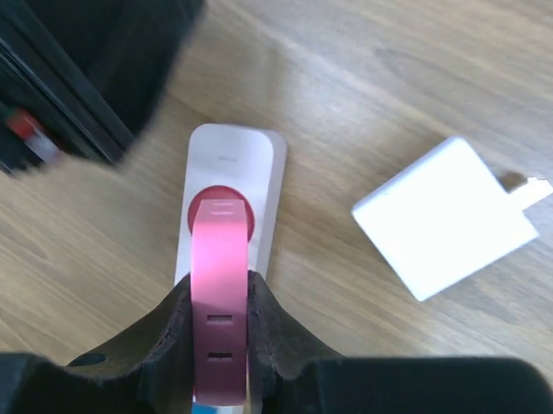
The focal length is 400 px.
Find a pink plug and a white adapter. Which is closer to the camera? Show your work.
Pink plug: pixel (220, 248), depth ~ 11.9 cm
White adapter: pixel (444, 216), depth ~ 17.4 cm
Comparison: 11.9 < 17.4
Closer: pink plug
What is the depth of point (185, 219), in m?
0.22
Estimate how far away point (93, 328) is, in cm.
29.2
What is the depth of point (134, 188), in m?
0.26
